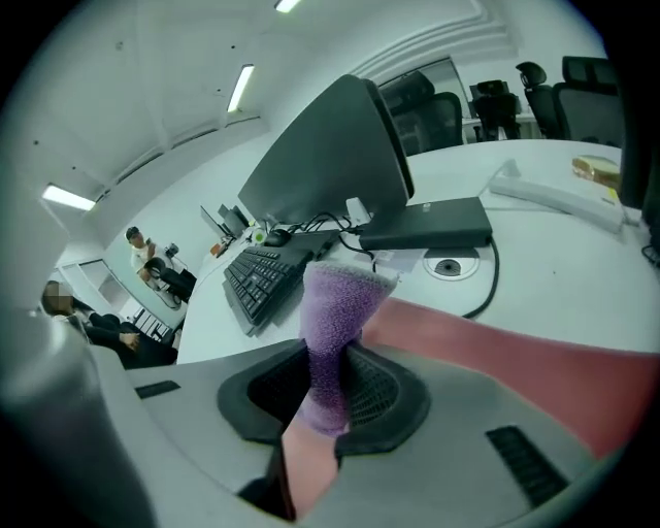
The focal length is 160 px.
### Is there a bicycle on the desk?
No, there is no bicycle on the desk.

### If I'm looking through this camera, how far away is the spot at pixel [236, 182]? Reply in plain English.
Measured from the camera, the spot at pixel [236, 182] is 321.6 centimetres away.

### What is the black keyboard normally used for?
It is used for typing text and commands into a computer.

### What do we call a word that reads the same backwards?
A word that reads the same backwards is called a palindrome.

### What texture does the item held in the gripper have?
It has a soft, fuzzy, towel-like texture.

### Is the distance from the camera to the spot at pixel [285, 123] greater than the distance to the spot at pixel [288, 127]? Return a boolean.
True

### I need to know which of the purple cloth near [335, 320] and the spot at pixel [403, 293] is farther from the camera. Reply in plain English.
In this photo, of the purple cloth near [335, 320] and the spot at pixel [403, 293], the more distant one is the spot at pixel [403, 293].

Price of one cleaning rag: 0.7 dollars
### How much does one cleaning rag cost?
0.7 dollars

### Please tell me the depth of the spot at pixel [381, 176] as seen from the camera. Reply in plain English.
The camera sees the spot at pixel [381, 176] at a depth of 24.1 centimetres.

